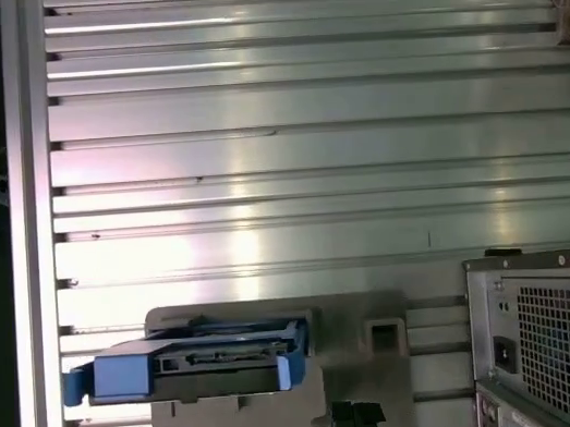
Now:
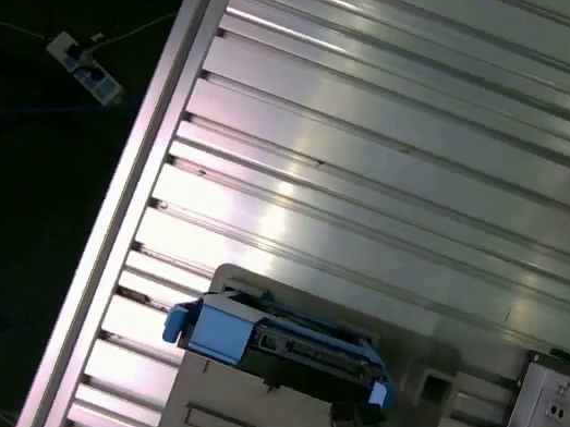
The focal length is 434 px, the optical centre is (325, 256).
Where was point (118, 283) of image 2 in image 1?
[62, 372]
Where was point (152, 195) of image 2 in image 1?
[57, 278]
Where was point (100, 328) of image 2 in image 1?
[65, 419]
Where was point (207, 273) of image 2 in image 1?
[142, 325]
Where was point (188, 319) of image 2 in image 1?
[87, 377]
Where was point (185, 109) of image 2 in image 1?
[52, 185]
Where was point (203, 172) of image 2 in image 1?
[96, 236]
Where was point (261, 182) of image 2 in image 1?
[154, 221]
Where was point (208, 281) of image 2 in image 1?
[144, 332]
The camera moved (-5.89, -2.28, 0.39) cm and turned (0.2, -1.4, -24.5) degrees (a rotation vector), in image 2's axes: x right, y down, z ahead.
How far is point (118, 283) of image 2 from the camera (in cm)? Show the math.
In image 1: (62, 372)
Lens distortion: small
Corrected for the turn = (62, 372) rotated by (-0.2, 1.4, 24.5) degrees = (52, 256)
Shift in x = 52 − 118 = -66 px
Pixels from centre = 52 − 325 = -273 px
Depth = (focal length × move right − pixels from centre × move ahead) / shift = (434 × (-5.89) − (-273) × 0.39) / (-66) = (-2556.26 − (-106.47)) / (-66) = -2449.79 / (-66) = 37.1 cm
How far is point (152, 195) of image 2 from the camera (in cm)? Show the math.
In image 1: (57, 278)
Lens distortion: small
Corrected for the turn = (57, 278) rotated by (-0.2, 1.4, 24.5) degrees = (86, 170)
Shift in x = 86 − 152 = -66 px
Pixels from centre = 86 − 325 = -239 px
Depth = (focal length × move right − pixels from centre × move ahead) / shift = (434 × (-5.89) − (-239) × 0.39) / (-66) = (-2556.26 − (-93.21)) / (-66) = -2463.05 / (-66) = 37.3 cm
